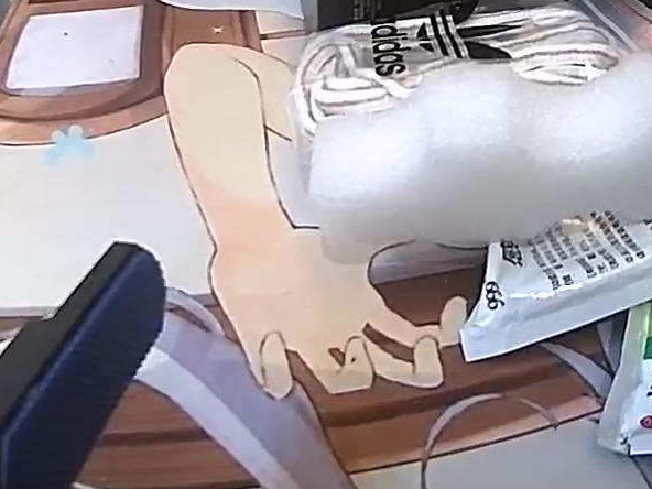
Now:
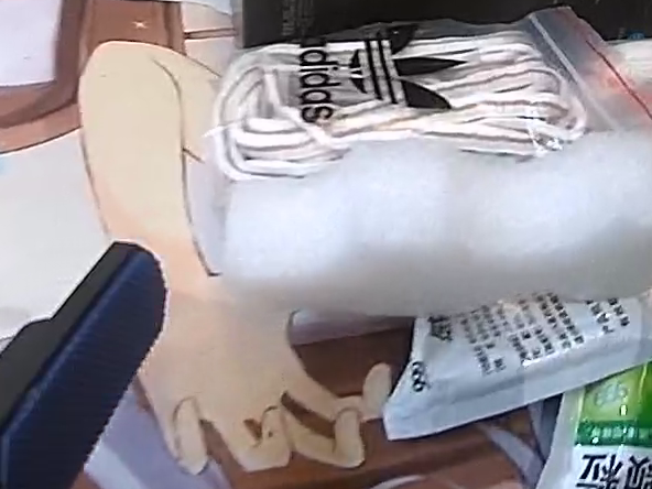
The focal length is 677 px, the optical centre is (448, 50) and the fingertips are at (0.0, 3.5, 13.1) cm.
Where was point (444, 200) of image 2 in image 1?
[506, 112]
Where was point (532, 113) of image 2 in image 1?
[584, 61]
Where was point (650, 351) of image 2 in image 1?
out of view
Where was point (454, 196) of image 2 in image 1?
[515, 109]
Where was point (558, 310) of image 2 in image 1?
[620, 232]
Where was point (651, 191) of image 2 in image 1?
out of view
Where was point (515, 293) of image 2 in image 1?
[578, 211]
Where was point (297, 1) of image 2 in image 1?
out of view
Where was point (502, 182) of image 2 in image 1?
[558, 99]
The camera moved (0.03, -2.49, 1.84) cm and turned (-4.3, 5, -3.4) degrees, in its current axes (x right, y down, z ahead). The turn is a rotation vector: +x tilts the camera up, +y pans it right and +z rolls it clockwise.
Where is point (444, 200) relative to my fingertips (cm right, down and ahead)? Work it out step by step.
In image 1: (506, 112)
Lens distortion: small
Without the rotation = (506, 112) rotated by (4.3, -5, 3.4) degrees = (444, 62)
Parallax in y = 62 − 200 = -138 px
Pixels from centre = 62 − 50 = 12 px
Depth = (focal length × move down − pixels from centre × move ahead) / parallax = (677 × (-2.49) − 12 × 1.84) / (-138) = (-1685.73 − 22.08) / (-138) = -1707.81 / (-138) = 12.4 cm
Right of the camera = (x − centre x) × depth / focal length = (444 − 448) × 12.4 / 677 = -0.1 cm
Down from the camera = (y − centre y) × depth / focal length = (200 − 50) × 12.4 / 677 = 2.7 cm
Offset = (right, down, depth) − fingertips = (-0.1, 2.7, 12.4) − (0.0, 3.5, 13.1) = (-0.1, -0.8, -0.7) cm
Between the fingers? yes
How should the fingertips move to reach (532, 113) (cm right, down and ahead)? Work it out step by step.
In image 1: (584, 61)
Lens distortion: small
Without the rotation = (584, 61) rotated by (4.3, -5, 3.4) degrees = (524, 17)
Parallax in y = 17 − 113 = -96 px
Pixels from centre = 17 − 50 = -33 px
Depth = (focal length × move down − pixels from centre × move ahead) / parallax = (677 × (-2.49) − (-33) × 1.84) / (-96) = (-1685.73 − (-60.72)) / (-96) = -1625.01 / (-96) = 16.9 cm
Right of the camera = (x − centre x) × depth / focal length = (532 − 448) × 16.9 / 677 = 2.1 cm
Down from the camera = (y − centre y) × depth / focal length = (113 − 50) × 16.9 / 677 = 1.6 cm
Offset = (right, down, depth) − fingertips = (2.1, 1.6, 16.9) − (0.0, 3.5, 13.1) = (2.1, -1.9, 3.8) cm
Between the fingers? no
